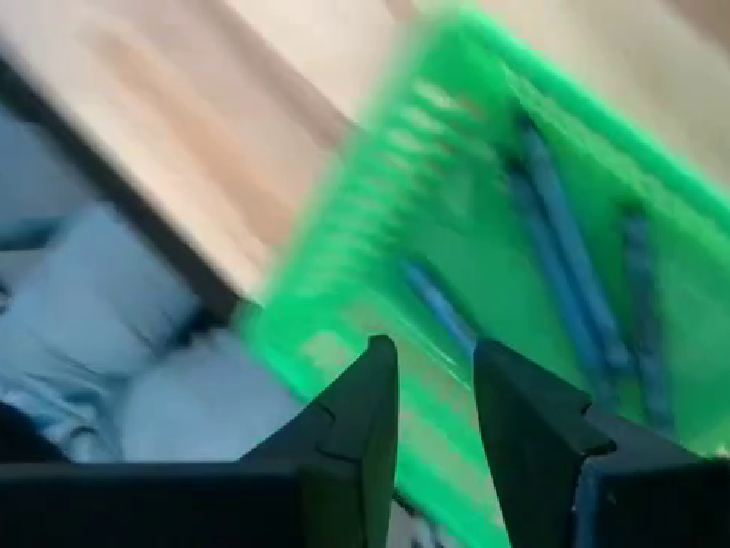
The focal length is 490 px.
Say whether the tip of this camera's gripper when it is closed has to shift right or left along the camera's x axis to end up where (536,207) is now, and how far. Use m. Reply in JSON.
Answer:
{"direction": "right", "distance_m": 0.039}

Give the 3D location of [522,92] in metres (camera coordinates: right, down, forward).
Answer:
(0.049, -0.056, 0.149)

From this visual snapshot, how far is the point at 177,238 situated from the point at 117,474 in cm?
21.3

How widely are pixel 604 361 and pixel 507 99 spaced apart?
0.305 ft

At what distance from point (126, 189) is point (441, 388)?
0.567ft

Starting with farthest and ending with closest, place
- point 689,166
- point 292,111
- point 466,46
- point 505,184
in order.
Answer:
point 292,111 → point 505,184 → point 689,166 → point 466,46

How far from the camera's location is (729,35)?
126 mm

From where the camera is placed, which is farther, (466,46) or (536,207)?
(536,207)

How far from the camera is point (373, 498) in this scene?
6.9 cm

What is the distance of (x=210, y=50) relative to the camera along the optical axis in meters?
0.20

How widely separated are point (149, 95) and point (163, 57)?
0.71 inches

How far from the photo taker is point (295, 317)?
160 millimetres

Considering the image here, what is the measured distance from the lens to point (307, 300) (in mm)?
163

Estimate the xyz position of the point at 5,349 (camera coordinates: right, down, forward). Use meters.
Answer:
(-0.448, 0.094, 0.638)

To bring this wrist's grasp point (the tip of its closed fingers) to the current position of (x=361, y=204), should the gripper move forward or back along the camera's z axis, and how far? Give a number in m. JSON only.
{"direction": "forward", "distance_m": 0.038}

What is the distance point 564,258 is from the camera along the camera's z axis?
0.522ft

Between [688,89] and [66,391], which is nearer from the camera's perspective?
[688,89]

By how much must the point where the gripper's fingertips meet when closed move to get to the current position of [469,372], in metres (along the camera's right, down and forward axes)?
(0.023, 0.019, 0.079)

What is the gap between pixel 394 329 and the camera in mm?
192

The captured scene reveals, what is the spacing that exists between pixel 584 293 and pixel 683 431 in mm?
58

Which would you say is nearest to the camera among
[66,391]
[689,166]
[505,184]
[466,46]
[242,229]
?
[466,46]

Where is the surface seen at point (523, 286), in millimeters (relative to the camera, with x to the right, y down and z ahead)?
(56, 5, 171)

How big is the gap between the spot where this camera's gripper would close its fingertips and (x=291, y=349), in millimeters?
64

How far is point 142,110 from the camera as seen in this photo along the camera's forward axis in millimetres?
220

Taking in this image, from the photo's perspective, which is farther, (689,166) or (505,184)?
(505,184)

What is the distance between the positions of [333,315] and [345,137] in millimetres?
66

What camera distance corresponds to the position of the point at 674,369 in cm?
15.5
